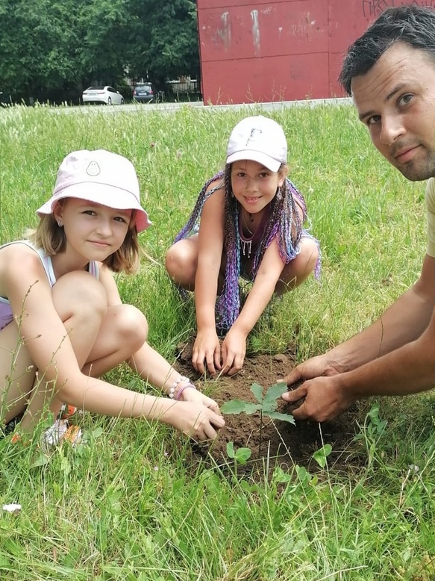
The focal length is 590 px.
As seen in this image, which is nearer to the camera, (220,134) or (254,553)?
(254,553)

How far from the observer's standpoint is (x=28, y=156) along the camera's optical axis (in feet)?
17.8

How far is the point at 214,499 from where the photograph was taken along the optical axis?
166 centimetres

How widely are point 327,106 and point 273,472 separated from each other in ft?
20.7

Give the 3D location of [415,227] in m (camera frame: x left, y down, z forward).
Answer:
(-1.34, -0.43, 3.97)

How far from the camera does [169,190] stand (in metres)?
4.47

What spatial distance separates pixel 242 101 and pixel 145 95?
16763 millimetres

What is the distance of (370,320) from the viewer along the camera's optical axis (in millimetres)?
2877

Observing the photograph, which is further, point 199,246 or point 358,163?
point 358,163

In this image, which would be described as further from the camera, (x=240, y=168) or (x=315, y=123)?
(x=315, y=123)

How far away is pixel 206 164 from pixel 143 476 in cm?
350

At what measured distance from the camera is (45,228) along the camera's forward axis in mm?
2054

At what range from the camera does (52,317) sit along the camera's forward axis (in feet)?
6.14

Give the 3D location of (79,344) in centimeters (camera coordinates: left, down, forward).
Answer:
(47, 19, 204)

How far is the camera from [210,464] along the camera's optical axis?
199 cm

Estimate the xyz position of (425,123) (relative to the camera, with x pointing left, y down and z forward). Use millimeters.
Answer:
(-594, -475, 1681)

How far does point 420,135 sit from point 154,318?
153cm

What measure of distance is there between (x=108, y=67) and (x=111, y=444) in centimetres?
3929

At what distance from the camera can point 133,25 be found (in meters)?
36.4

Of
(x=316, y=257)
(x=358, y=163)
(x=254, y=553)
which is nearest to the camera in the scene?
(x=254, y=553)

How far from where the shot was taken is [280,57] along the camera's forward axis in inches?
598

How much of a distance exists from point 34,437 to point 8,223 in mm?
2221

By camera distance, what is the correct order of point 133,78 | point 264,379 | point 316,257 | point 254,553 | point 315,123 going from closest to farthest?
point 254,553 < point 264,379 < point 316,257 < point 315,123 < point 133,78
